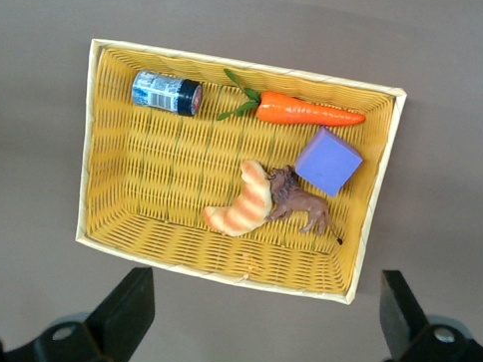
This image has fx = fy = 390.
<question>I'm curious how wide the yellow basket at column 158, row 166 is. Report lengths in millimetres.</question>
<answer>Around 382 mm across.</answer>
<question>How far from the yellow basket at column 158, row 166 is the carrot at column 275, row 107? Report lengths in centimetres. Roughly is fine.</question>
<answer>approx 20 cm</answer>
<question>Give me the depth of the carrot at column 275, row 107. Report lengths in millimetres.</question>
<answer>The carrot at column 275, row 107 sits about 504 mm away.</answer>
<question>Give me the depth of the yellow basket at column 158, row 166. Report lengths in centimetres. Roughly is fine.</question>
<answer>It's about 56 cm away.</answer>
